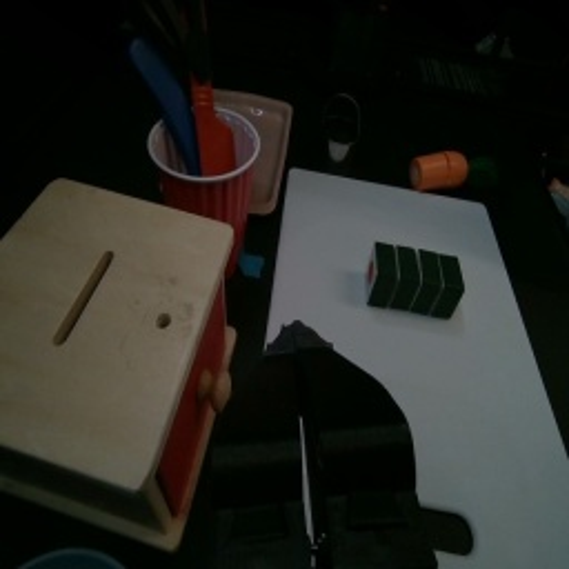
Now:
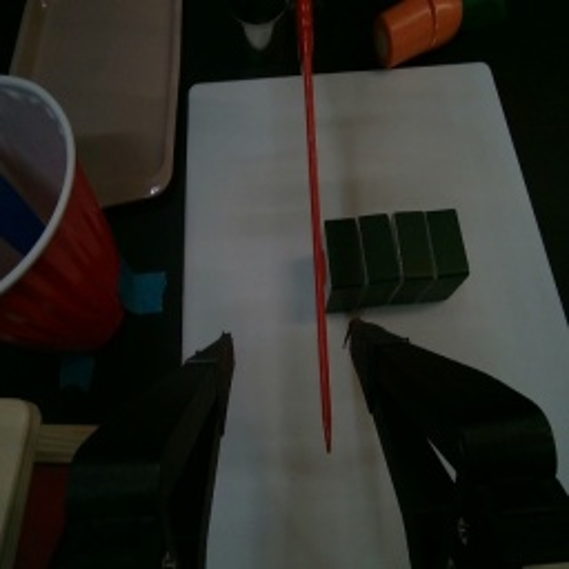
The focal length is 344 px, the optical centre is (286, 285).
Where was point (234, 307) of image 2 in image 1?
[308, 286]
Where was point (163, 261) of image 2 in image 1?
[263, 250]
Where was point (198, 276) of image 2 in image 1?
[286, 264]
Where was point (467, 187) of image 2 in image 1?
[467, 265]
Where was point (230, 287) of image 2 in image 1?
[306, 275]
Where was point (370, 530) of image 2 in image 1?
hidden
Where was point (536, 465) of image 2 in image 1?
on the gripper
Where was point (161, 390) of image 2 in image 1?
on the gripper
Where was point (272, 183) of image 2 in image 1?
[338, 230]
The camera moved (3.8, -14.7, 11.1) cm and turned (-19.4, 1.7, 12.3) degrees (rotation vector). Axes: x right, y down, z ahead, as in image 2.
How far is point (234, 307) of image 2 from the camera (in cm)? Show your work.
Same point in image 1: (308, 286)
Lens distortion: small
Without the rotation = (308, 286) rotated by (19.4, -1.7, -12.3) degrees = (285, 162)
Shift in y = 162 - 307 = -145 px
Pixels from centre = 162 - 285 = -123 px
Depth = (focal length × move down - pixels from centre × move ahead) / shift = (344 × (-14.7) - (-123) × 11.1) / (-145) = (-5056.8 - (-1365.3)) / (-145) = -3691.5 / (-145) = 25.5 cm
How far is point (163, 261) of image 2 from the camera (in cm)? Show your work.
Same point in image 1: (263, 250)
Lens distortion: small, but non-square pixels can throw off triangulation
Estimated depth ≈ 27.6 cm
